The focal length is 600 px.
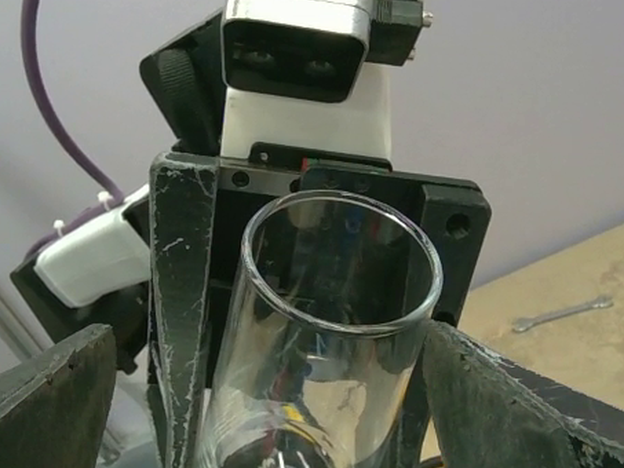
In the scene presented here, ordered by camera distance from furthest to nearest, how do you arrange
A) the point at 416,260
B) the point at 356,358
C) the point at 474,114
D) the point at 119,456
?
the point at 119,456 > the point at 474,114 > the point at 416,260 > the point at 356,358

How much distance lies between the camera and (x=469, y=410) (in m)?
0.114

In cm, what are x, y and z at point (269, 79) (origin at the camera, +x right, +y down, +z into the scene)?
(-1.4, -4.9, 19.0)

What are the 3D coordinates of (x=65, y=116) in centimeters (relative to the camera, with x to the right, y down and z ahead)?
(-31.0, -14.8, 73.0)

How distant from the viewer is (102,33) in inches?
27.50

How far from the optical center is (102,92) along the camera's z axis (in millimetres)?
728

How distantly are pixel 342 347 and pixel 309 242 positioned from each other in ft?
0.134

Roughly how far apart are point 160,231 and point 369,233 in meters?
0.069

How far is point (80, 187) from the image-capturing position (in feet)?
2.510

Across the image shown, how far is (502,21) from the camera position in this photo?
0.791 metres

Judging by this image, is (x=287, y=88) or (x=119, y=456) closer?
(x=287, y=88)

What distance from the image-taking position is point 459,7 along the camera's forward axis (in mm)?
773

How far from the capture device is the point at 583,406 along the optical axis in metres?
0.093

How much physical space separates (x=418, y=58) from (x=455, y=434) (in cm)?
73.1

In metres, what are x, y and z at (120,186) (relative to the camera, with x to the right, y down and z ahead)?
(-0.257, -0.063, 0.785)

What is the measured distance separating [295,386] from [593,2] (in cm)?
83.7

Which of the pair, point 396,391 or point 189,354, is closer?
point 396,391

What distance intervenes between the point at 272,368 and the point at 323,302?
0.119ft

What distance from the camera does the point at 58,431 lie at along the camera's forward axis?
10.3 cm

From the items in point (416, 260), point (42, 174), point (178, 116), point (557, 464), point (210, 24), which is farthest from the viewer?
point (42, 174)

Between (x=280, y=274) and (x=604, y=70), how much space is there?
83.8 cm

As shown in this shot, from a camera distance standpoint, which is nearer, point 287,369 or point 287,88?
point 287,369

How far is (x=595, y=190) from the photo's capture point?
93.6 centimetres
